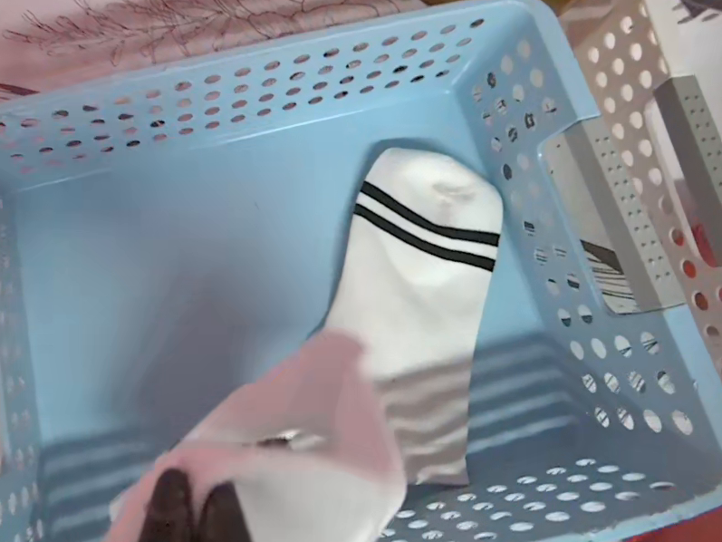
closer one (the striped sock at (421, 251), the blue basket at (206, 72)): the blue basket
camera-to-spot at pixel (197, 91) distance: 27.8 cm
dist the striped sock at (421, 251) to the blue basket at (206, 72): 15.0 cm
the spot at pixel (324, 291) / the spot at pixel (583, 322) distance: 12.3 cm
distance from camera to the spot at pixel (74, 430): 29.7 cm
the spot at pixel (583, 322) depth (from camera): 33.8 cm
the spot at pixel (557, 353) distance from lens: 36.2 cm
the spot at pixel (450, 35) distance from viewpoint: 31.4 cm
